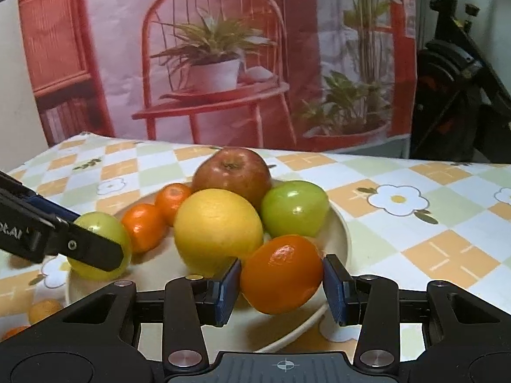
Tearing strips off a print of this image starting at its bottom, which of the apple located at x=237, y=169 or the orange located at x=283, y=272 is torn away first?
=> the orange
If something moved straight from the lens to each object at the same pace, which trip, to the orange located at x=283, y=272 or the apple, would be slower?
=> the apple
Which of the orange located at x=283, y=272 or the apple could the wrist camera touch with a longer straight move?
=> the apple
